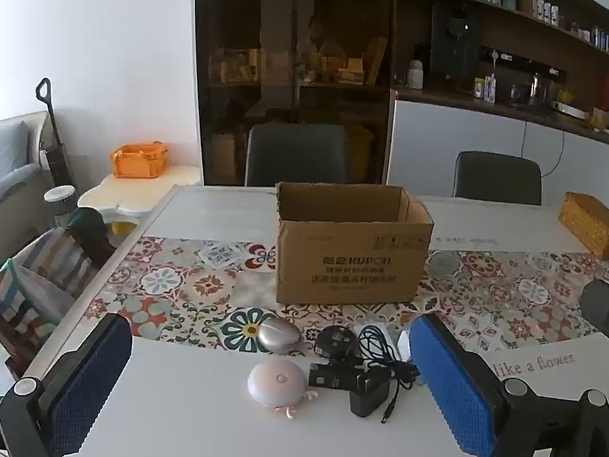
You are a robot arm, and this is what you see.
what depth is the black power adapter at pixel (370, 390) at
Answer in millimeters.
I'd say 329 mm.

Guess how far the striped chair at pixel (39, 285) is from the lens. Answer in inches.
Approximately 20.1 in.

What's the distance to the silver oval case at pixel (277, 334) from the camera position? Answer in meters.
About 0.437 m from the camera.

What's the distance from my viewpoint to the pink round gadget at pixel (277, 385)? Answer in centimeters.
Somewhere near 35.7 cm.

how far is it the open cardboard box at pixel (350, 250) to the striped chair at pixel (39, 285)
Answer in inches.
Around 21.6 in.

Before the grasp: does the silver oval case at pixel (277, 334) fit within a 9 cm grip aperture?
yes

